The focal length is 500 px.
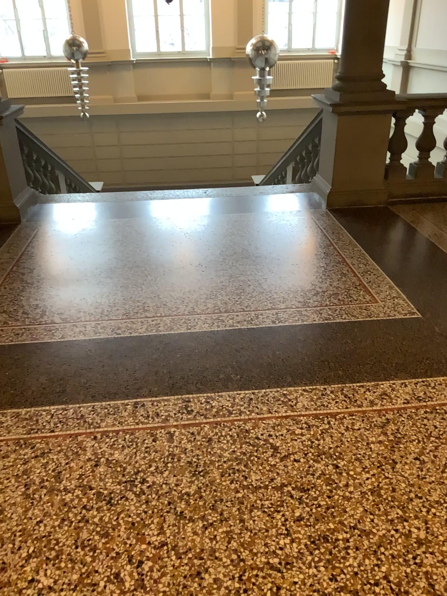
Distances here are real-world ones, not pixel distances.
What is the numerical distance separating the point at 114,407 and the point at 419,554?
1.30 metres

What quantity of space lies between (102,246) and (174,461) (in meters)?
2.32

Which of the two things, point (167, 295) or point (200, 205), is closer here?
point (167, 295)

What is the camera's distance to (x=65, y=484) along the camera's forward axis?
1808 mm

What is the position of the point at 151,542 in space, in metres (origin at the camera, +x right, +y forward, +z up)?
(-0.23, 1.60, -0.81)

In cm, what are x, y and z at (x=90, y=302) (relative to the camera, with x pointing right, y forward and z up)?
(-81, 306, -7)

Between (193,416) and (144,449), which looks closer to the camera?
(144,449)

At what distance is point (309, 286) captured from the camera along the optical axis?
3.19 metres

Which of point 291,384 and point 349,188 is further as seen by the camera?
point 349,188

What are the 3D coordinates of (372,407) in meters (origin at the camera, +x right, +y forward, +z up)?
(0.65, 2.15, -0.50)

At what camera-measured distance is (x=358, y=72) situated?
4199mm

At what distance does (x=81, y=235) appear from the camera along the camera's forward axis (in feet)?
13.4

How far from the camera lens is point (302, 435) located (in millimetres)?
2016

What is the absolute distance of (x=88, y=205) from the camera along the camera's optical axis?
189 inches

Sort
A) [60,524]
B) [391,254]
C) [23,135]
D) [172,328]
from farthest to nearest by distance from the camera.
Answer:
[23,135], [391,254], [172,328], [60,524]

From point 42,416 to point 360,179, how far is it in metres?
3.52

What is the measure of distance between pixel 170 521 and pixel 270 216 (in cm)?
321

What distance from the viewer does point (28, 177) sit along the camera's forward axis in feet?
15.5

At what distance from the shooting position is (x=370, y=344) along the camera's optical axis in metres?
2.58

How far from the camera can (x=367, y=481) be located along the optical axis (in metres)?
1.80

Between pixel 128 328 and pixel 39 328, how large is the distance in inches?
19.9

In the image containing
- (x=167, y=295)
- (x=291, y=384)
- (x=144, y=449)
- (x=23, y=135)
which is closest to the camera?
(x=144, y=449)

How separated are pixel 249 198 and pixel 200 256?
61.0 inches
